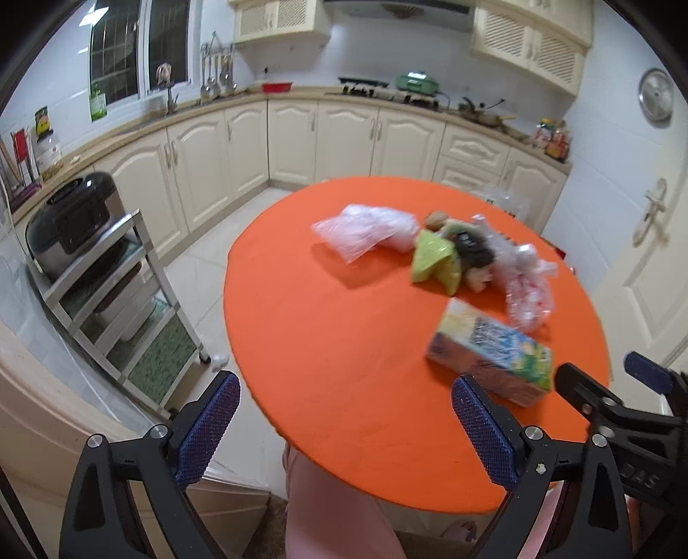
[INFO] larger camera distance the carton seen at column 489, row 348 or the surface at column 531, row 223: The surface at column 531, row 223.
[INFO] closer: the metal rack seen at column 124, row 309 or the green wrapper seen at column 432, row 257: The green wrapper.
[INFO] Euclidean distance the metal rack seen at column 124, row 309 to the carton seen at column 489, row 348: 93 cm.
[INFO] estimated depth of the surface at column 505, row 302: 36 cm.
[INFO] estimated depth of the surface at column 291, row 302: 33 cm.
[INFO] distance from camera to the surface at column 211, row 137: 130 cm.
